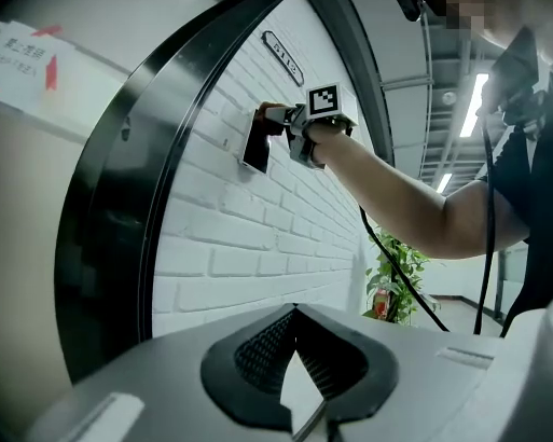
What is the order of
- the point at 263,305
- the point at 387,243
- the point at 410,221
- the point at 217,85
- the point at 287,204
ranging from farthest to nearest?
the point at 387,243
the point at 287,204
the point at 263,305
the point at 217,85
the point at 410,221

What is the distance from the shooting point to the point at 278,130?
1.168 feet

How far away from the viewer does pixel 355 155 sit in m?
0.246

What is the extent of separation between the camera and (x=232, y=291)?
13.25 inches

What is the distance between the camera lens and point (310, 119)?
0.259 m

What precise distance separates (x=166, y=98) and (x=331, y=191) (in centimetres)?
75.2

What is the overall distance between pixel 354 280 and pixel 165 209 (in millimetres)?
1335

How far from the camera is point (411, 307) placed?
1041 mm

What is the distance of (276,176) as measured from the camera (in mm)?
461

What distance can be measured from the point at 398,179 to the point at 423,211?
6.3cm

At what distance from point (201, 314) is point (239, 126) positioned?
0.412 metres

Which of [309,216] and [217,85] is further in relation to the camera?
[309,216]

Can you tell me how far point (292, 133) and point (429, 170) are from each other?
4861 millimetres

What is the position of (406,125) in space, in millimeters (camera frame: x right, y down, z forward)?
(1924, -1487, 1807)

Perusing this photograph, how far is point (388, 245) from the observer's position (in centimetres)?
121.8

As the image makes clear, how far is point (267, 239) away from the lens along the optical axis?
429 millimetres

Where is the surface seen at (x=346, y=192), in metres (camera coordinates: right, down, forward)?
(0.464, -0.195, 1.015)

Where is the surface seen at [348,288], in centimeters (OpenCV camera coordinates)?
(52.1, 49.6, 105.8)

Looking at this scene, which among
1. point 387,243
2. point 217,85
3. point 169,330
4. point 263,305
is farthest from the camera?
point 387,243

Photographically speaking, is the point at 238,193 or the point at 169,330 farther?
the point at 238,193

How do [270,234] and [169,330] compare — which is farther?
[270,234]

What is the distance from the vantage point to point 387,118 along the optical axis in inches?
76.72

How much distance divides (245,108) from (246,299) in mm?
470
